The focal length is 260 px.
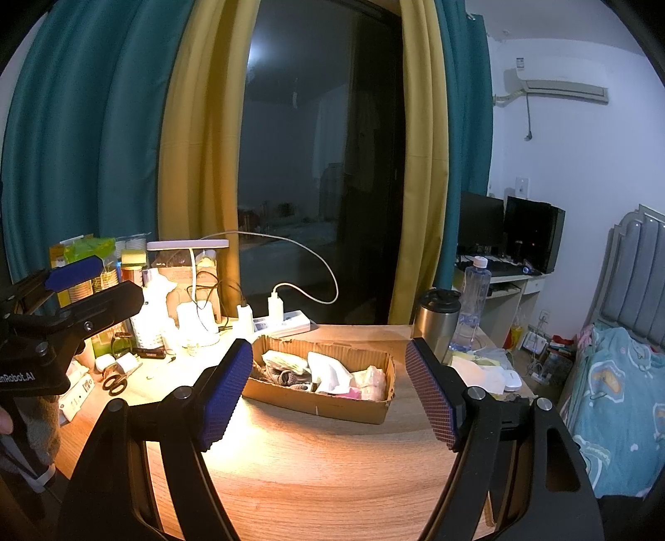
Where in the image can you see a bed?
(615, 399)

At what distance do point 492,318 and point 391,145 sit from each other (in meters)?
1.20

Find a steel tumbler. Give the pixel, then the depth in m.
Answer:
(436, 322), 0.437 m

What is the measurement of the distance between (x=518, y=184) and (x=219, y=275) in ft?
6.67

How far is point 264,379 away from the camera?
1.266 feet

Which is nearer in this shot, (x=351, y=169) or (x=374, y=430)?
(x=374, y=430)

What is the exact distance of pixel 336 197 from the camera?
1099 mm

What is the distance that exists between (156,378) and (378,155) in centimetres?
122.9

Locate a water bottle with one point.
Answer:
(471, 302)

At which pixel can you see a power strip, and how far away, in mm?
(282, 324), 613 mm

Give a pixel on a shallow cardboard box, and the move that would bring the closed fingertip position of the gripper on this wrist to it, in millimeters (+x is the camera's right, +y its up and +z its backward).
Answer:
(315, 405), offset (-21, -173, -236)

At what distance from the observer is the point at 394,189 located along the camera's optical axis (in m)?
1.13

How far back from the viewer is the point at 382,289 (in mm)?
1185

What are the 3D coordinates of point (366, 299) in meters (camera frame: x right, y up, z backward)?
(0.182, -0.126, -1.203)

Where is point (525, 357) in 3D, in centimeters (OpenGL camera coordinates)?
(154.8, -66.9, -148.6)

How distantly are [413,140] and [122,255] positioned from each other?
1.02 m

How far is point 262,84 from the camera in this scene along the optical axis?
83.2cm

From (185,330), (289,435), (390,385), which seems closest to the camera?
(289,435)

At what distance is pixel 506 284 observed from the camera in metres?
1.28

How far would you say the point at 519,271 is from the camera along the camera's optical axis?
119.6cm

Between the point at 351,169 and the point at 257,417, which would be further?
the point at 351,169

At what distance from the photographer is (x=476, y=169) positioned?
4.303ft
